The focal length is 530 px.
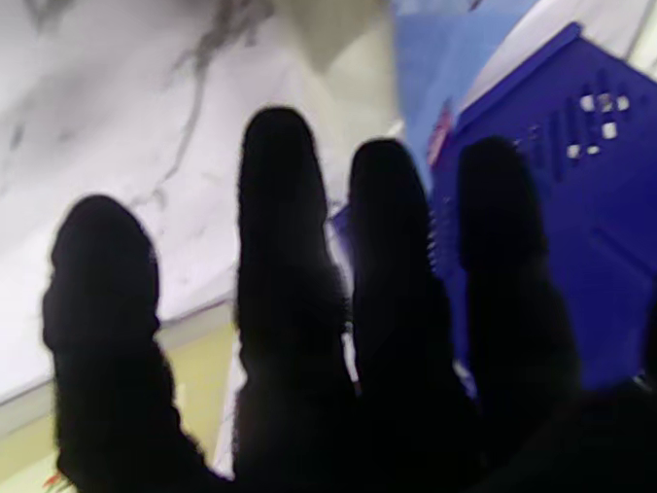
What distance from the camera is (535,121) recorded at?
0.25 metres

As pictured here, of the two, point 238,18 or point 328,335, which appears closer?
point 328,335

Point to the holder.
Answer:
[617, 214]

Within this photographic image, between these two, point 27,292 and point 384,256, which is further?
point 27,292

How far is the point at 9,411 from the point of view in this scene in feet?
0.58

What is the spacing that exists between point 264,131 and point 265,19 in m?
0.06

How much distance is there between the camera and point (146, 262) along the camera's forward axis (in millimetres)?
100

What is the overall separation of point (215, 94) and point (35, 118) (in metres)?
0.05

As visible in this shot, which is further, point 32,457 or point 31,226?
point 32,457

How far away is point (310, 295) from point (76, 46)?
7.5cm

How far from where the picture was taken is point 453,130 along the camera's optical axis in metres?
0.26

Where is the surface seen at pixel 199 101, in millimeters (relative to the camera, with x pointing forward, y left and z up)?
(146, 35, 40)

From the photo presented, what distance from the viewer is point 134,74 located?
5.00 inches

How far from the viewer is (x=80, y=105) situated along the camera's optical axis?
0.12 meters

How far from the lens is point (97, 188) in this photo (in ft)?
0.47

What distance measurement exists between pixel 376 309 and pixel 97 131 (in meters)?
0.09

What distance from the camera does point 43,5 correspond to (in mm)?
104

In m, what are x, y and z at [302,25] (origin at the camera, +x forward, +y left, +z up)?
(0.152, 0.007, 0.063)
